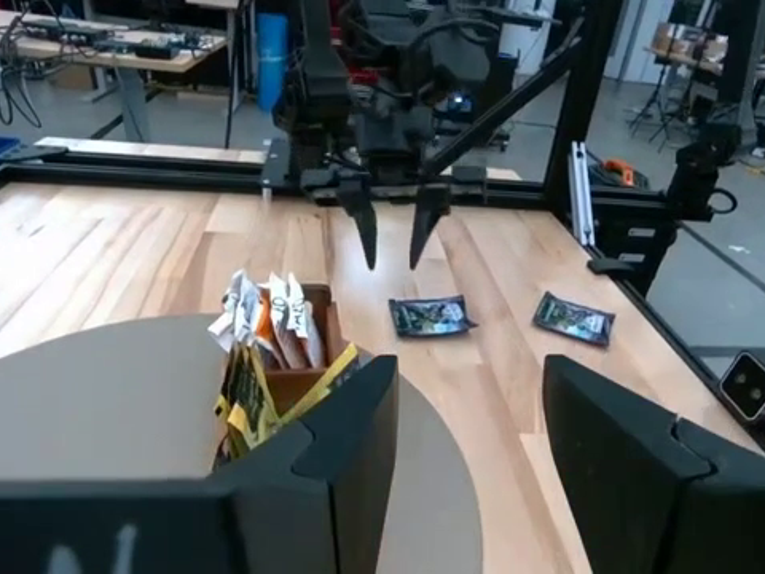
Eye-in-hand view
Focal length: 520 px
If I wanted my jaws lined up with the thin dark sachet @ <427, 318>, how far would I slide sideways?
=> 1.0 centimeters to the left
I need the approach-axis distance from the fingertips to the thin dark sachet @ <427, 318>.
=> 35.0 centimeters
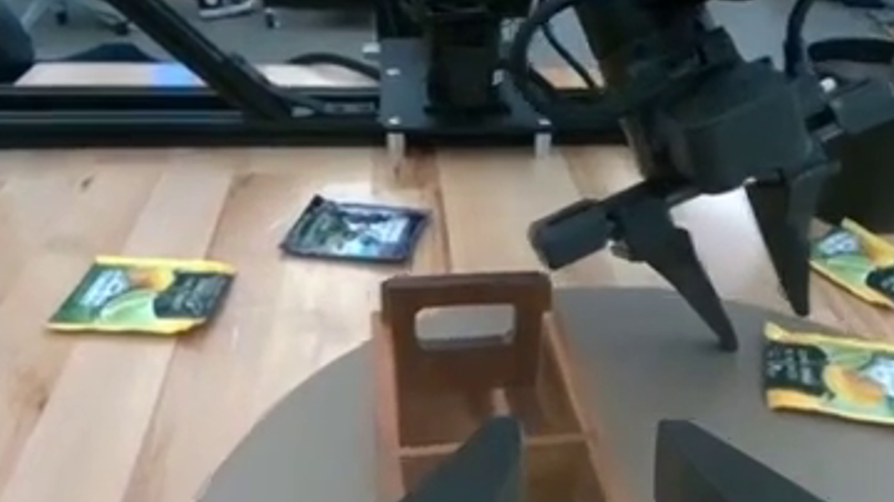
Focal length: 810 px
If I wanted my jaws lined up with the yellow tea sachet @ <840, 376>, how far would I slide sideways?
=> 14.3 centimeters to the right
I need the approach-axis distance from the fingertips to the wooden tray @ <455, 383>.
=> 22.4 centimeters
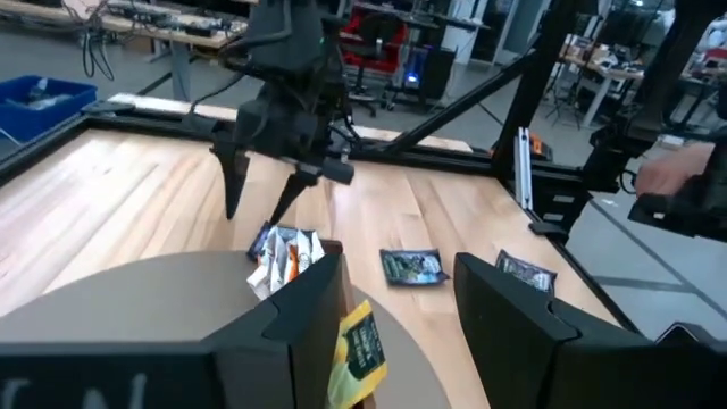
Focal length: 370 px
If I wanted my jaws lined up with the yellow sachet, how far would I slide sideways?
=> 1.5 centimeters to the left
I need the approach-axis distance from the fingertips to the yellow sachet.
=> 9.7 centimeters
